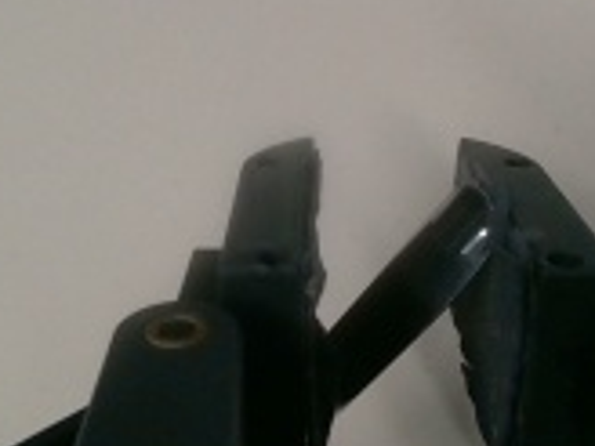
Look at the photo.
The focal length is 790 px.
I'd like to know the distance between the spot at (419, 273) and the point at (393, 161). (in m) No need to be exact. 0.07
please estimate depth for the spot at (419, 273)
(in m) No need to be exact. 0.08
Looking at this photo, would you say the point at (34, 45) is nearer to the camera than the point at (589, 146)? No
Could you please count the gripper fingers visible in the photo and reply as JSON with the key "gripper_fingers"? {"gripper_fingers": 2}
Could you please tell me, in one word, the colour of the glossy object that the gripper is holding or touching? Black
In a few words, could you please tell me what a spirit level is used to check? Whether a surface is level
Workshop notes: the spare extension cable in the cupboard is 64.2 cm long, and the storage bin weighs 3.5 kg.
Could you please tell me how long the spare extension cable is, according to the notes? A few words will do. 64.2 cm long
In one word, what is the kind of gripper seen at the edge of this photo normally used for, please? Grasping
